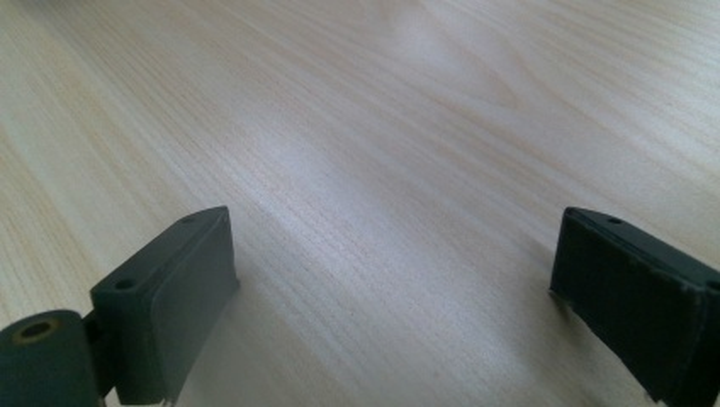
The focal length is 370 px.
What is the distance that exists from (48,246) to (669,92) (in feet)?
0.865

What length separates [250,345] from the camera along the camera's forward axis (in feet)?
0.384

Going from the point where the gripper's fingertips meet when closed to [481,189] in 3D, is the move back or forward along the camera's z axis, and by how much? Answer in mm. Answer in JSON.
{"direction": "forward", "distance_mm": 29}

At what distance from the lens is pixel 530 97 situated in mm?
164

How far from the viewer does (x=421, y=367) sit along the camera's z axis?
0.111 meters

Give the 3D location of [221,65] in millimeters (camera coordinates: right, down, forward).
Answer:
(-69, -69, 185)

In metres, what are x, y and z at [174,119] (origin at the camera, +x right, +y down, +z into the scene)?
(-0.085, -0.038, 0.168)

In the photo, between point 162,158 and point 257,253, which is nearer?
point 257,253

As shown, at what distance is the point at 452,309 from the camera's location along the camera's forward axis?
12.0 centimetres

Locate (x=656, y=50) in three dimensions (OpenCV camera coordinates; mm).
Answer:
(142, -73, 175)

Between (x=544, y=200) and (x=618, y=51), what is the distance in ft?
0.324

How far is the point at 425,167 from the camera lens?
148mm

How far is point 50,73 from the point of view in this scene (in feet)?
0.615

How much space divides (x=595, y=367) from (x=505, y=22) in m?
0.165

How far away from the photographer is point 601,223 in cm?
8.3

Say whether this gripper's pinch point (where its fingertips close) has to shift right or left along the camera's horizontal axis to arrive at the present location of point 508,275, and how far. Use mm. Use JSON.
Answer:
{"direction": "right", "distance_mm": 42}

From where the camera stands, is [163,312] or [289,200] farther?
[289,200]

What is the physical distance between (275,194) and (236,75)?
74 mm

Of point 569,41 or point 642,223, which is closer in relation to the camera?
point 642,223

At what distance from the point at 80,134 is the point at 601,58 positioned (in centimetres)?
24.5

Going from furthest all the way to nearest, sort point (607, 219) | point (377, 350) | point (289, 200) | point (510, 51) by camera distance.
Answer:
point (510, 51) → point (289, 200) → point (377, 350) → point (607, 219)

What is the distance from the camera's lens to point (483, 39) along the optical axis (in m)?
0.185

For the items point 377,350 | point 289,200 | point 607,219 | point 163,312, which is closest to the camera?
point 163,312

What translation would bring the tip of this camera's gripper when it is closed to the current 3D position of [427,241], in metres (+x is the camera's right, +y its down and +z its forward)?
(0.015, 0.007, 0.020)

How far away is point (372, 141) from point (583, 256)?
9.3cm

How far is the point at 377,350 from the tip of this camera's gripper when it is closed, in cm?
3.9

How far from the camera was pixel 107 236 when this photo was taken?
5.49 inches
